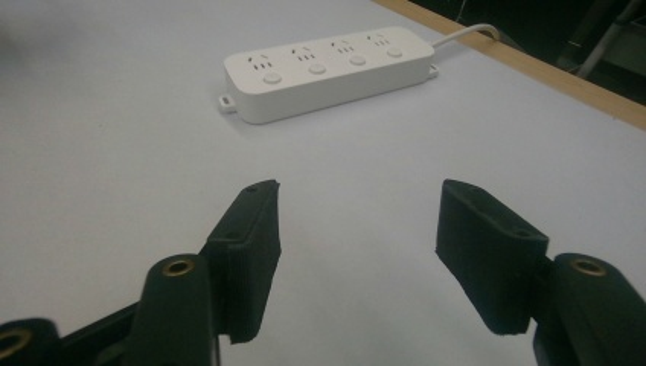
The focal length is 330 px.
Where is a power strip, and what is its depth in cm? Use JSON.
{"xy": [294, 80], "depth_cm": 27.9}
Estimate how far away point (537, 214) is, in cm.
24.3
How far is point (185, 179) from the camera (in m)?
0.242
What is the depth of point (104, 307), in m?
0.177
